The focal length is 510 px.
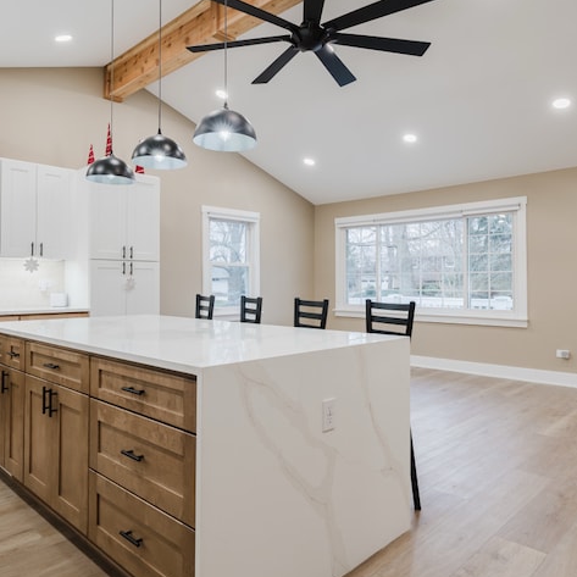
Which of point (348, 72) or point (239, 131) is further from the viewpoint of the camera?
point (348, 72)

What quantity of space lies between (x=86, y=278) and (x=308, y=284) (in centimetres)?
388

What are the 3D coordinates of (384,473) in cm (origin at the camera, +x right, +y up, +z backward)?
(41, -79, -222)

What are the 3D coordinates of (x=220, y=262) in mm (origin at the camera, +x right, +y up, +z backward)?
(-916, 349, -6863)

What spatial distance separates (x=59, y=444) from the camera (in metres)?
2.29

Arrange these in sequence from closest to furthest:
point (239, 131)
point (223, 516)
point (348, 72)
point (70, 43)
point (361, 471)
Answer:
point (223, 516), point (361, 471), point (239, 131), point (348, 72), point (70, 43)

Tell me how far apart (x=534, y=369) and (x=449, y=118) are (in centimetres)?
296

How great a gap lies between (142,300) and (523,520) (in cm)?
399

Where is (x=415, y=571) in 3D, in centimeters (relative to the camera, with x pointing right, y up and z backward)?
(50, -112, -206)

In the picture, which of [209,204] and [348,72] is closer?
[348,72]

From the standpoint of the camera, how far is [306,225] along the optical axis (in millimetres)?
7991

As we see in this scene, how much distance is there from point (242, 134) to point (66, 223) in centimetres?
324

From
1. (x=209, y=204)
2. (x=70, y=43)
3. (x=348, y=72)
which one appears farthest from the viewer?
(x=209, y=204)

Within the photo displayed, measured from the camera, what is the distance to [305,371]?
1.83m

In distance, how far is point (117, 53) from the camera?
5.15 metres

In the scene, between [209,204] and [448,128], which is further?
[209,204]

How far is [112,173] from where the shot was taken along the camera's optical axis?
3.19 meters

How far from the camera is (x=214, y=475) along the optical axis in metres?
1.53

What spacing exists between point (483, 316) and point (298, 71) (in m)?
3.61

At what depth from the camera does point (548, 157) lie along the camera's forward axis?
5.48 m

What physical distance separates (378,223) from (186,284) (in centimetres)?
288

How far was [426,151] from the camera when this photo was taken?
5.88 metres

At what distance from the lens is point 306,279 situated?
8.02 meters
